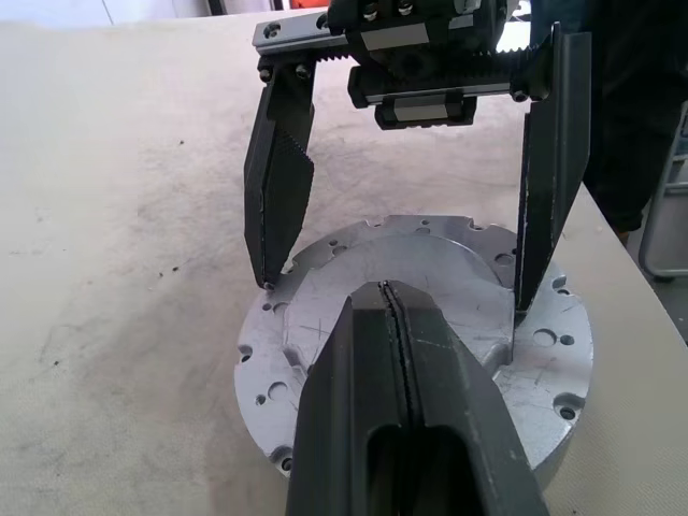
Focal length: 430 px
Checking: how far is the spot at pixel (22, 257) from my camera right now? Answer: 208 mm
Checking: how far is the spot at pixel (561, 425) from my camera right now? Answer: 91 mm
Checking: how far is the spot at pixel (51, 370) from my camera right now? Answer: 157 mm
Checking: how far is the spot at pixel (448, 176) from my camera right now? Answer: 222 mm
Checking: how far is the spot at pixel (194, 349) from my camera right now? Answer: 157 mm
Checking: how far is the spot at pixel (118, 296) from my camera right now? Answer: 182 mm
